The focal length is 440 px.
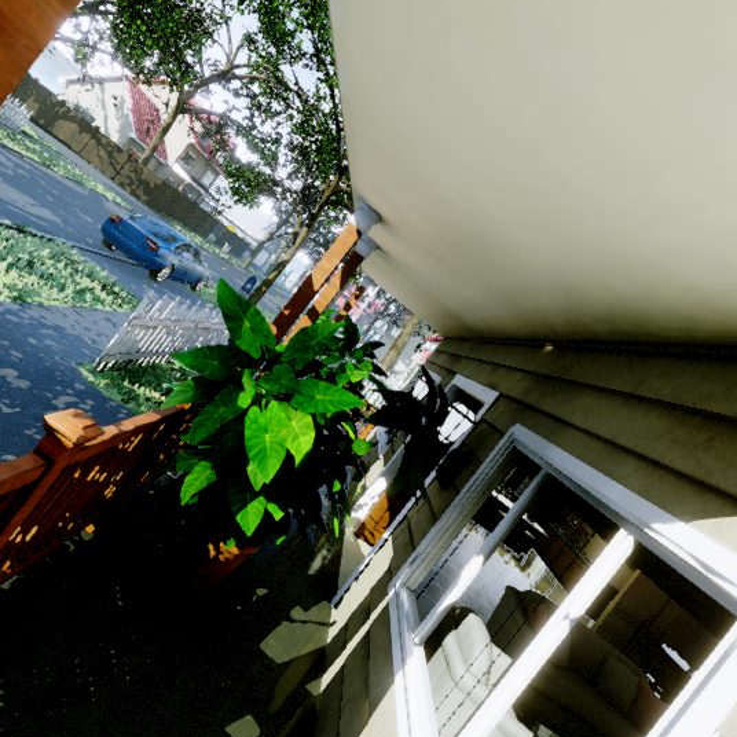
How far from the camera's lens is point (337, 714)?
8.21 feet

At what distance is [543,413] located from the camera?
2674 millimetres

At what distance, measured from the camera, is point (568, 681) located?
4254mm

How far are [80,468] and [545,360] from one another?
2.85 meters

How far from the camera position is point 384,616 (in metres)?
2.77

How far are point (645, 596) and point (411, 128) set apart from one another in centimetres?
1029

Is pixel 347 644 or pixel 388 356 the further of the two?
pixel 388 356

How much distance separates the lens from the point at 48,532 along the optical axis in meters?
2.20

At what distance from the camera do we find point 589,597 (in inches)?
61.2

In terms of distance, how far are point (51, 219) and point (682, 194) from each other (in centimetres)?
1370

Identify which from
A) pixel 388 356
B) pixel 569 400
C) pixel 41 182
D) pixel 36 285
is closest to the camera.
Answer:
pixel 569 400

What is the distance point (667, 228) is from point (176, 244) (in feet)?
43.7

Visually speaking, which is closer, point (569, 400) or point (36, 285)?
point (569, 400)

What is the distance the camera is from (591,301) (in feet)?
7.07

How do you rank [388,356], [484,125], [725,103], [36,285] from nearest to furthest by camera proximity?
[725,103] → [484,125] → [36,285] → [388,356]

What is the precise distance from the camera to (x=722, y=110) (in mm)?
861

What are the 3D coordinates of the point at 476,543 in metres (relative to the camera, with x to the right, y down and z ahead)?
(2.16, 3.44, 8.64)

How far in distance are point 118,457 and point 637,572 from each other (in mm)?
9890

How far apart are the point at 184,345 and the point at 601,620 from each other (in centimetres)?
958

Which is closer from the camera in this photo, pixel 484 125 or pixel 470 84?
pixel 470 84

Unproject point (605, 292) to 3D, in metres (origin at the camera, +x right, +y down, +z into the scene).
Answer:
(1.10, -0.35, 1.96)

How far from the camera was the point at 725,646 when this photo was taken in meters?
1.05

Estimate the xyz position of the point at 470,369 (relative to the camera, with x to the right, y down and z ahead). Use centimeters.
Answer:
(118, 0, 492)
